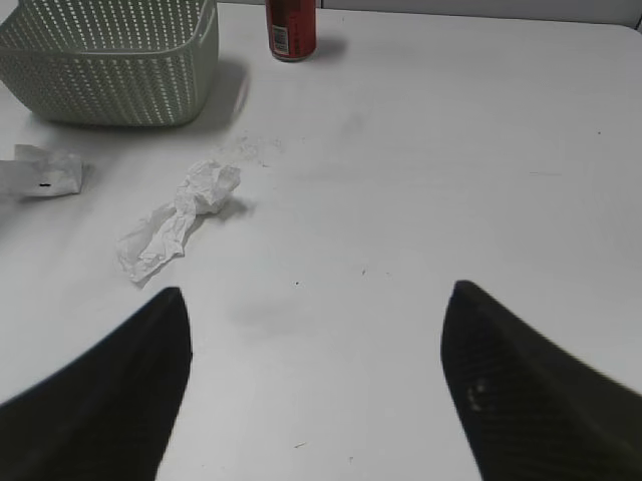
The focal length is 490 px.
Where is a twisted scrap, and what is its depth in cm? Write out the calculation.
Position in the image: (176, 219)
Edge pixels: (126, 273), (232, 166)
Span in pixels = √((232 − 126)² + (273 − 166)²) = 151 px
Real span ≈ 11.9 cm
Depth = focal length × real span ÷ span in pixels = 490 × 11.9 ÷ 151 = 38.6 cm
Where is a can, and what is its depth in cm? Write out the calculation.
Position in the image: (290, 25)
Edge pixels: (268, 31), (315, 30)
Span in pixels = √((315 − 268)² + (31 − 30)²) = 47 px
Real span ≈ 5.2 cm
Depth = focal length × real span ÷ span in pixels = 490 × 5.2 ÷ 47 = 54.2 cm
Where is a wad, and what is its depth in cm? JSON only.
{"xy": [41, 169], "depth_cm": 44.0}
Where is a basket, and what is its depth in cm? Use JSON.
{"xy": [111, 71], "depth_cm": 41.8}
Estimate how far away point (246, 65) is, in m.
0.570
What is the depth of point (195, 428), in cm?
30.4
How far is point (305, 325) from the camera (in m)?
0.350
